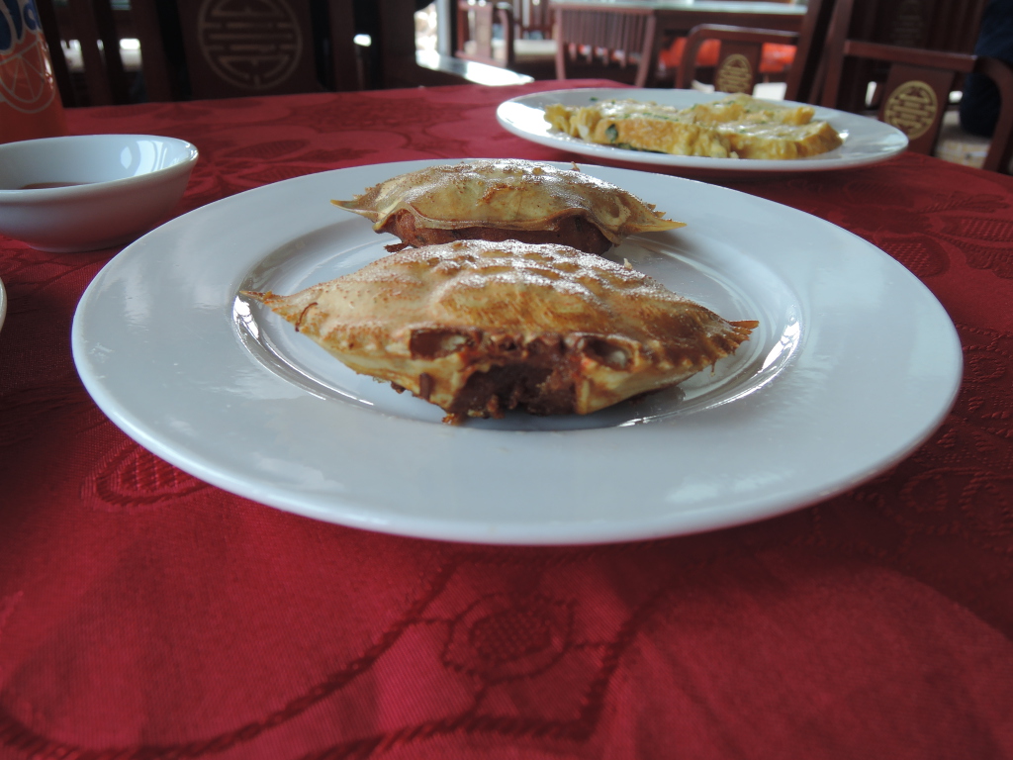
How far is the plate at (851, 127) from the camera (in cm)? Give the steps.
Endpoints: (495, 114), (905, 151)
Physical size ≈ 26.2 cm
Apparent size = √((905 - 495)² + (151 - 114)²) = 412 px
Focal length ≈ 700 px
Distance from the camera = focal length × physical size / apparent size = 700 × 26.2 / 412 = 44.5 cm
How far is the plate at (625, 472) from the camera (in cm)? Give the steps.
Endpoints: (72, 355), (961, 355)
Physical size ≈ 30.1 cm
Apparent size = 961 - 72 = 889 px
Distance from the camera = focal length × physical size / apparent size = 700 × 30.1 / 889 = 23.7 cm
